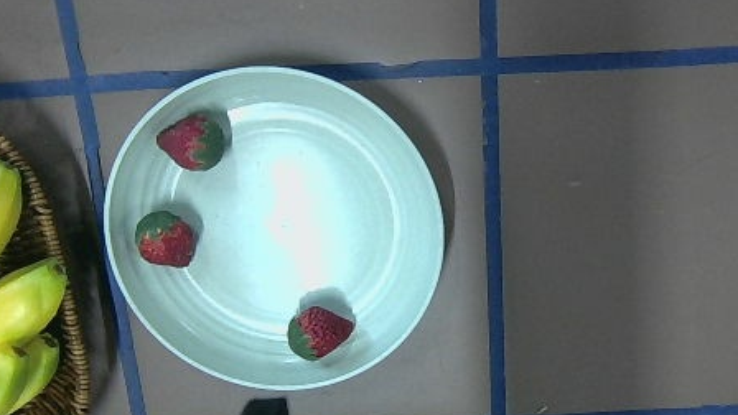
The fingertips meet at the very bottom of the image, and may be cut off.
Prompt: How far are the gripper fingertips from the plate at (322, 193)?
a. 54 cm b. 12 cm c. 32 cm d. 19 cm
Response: c

